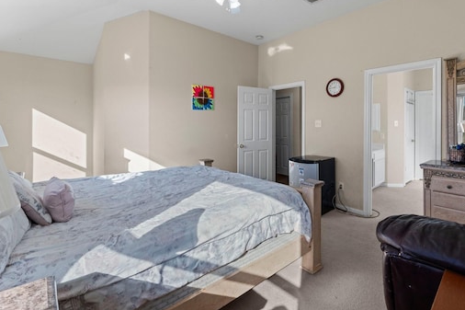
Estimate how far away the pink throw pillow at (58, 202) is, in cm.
150.2
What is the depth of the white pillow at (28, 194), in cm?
142.8
